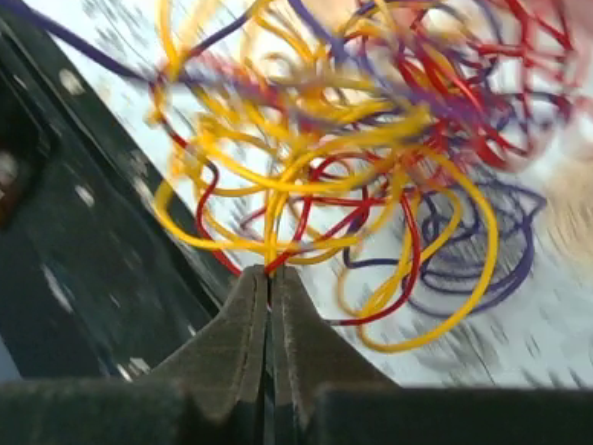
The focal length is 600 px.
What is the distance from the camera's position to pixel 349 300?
223 mm

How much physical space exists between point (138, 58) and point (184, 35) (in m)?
0.03

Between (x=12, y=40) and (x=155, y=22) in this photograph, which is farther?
(x=12, y=40)

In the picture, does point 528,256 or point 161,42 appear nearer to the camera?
point 528,256

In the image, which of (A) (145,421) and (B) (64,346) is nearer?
(A) (145,421)

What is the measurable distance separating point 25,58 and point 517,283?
1.086ft

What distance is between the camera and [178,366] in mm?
86

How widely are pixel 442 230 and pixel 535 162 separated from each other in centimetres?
3.7

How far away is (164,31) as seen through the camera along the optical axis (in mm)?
289

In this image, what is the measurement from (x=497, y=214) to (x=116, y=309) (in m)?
0.19

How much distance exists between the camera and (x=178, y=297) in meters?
0.28

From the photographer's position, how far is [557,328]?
18.4 cm

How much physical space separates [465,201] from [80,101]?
237mm

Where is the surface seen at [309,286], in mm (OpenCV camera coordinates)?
(5, 25, 233)

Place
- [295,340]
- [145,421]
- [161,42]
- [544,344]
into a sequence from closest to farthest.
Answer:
[145,421]
[295,340]
[544,344]
[161,42]

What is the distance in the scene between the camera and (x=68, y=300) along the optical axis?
316 mm

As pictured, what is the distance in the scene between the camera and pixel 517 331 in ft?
0.62

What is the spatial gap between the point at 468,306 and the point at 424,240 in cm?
2.7

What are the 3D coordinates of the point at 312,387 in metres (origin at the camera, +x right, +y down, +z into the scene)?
(0.002, 0.021, 0.077)

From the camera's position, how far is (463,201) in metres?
0.20

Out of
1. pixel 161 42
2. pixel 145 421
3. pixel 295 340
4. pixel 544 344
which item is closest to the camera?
pixel 145 421

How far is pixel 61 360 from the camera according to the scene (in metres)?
0.31

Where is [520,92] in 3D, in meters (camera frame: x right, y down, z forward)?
(0.073, -0.042, 0.195)
